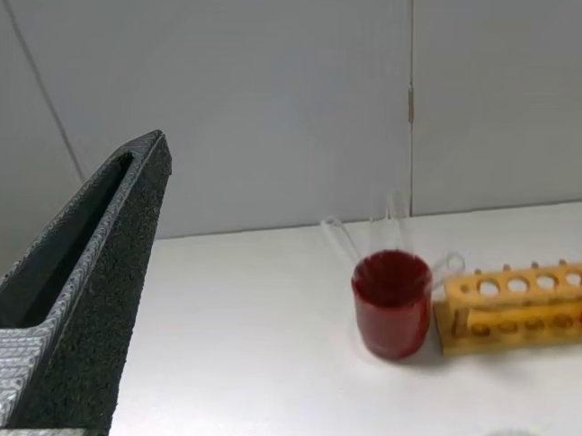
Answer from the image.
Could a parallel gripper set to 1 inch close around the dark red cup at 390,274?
no

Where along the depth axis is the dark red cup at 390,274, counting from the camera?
That's 62.0 centimeters.

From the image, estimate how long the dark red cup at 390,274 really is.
That's around 11.2 centimeters.

